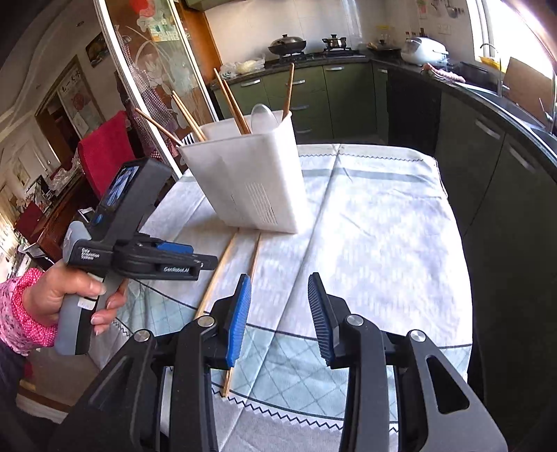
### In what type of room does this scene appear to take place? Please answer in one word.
Kitchen

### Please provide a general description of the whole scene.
A white container holding several wooden sticks stands on a table covered with a pale patterned cloth, and two more thin sticks lie on the cloth in front of it. Black gripper jaws extend into view from the bottom, while a person's hand on the left grips a black handheld device. Dark cabinets and a countertop with a stove and cookware are visible in the background.

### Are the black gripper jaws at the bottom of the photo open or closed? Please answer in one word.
Open

### Which is at a greater distance from the camera, the white slotted utensil holder near <251, 181> or the red-draped chair near <104, 153>?
The red-draped chair

### The spot near <264, 116> or the point at <241, 329>, which one's closer?
The point at <241, 329>

